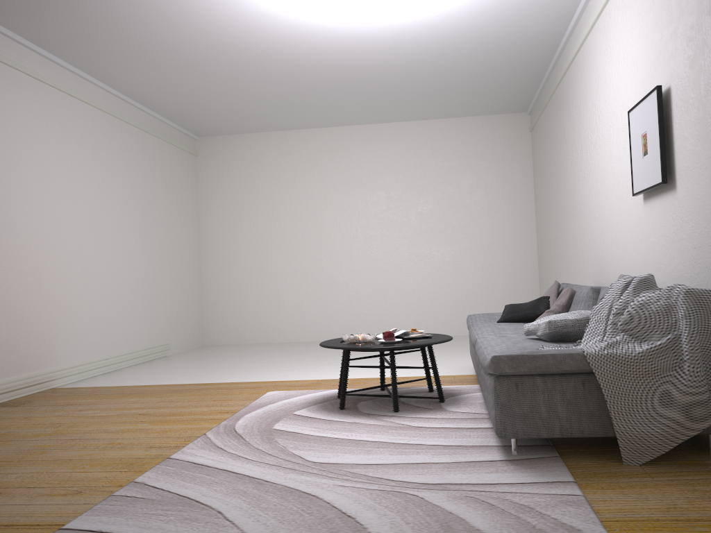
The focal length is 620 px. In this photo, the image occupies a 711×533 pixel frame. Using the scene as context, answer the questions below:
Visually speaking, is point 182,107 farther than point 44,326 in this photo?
Yes

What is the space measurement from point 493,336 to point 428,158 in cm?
521

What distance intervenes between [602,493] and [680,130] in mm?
2117

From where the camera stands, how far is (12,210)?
211 inches

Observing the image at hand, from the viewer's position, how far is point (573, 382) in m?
2.81

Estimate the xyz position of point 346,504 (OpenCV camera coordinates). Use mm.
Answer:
(-128, 913, 2368)

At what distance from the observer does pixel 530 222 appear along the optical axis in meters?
8.95

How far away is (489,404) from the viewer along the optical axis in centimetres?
312

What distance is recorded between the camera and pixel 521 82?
24.9 ft

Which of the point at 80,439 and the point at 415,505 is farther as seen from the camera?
the point at 80,439

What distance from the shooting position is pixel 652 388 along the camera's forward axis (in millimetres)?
2717

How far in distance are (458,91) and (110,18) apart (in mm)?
4188

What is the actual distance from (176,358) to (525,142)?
18.7ft

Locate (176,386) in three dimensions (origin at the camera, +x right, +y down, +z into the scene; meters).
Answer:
(-1.82, 1.07, 5.49)

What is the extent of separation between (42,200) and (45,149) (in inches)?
19.9

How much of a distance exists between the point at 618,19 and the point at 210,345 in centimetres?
714

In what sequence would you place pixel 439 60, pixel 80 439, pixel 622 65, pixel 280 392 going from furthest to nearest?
1. pixel 439 60
2. pixel 280 392
3. pixel 622 65
4. pixel 80 439

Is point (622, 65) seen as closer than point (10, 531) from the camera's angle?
No

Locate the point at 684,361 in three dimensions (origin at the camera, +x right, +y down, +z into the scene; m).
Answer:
(1.32, 0.41, 2.67)

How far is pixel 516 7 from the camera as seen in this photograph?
5424mm

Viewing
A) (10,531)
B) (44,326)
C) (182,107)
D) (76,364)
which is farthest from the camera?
(182,107)

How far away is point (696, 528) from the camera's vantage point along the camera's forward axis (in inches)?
79.7

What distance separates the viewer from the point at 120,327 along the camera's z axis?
277 inches
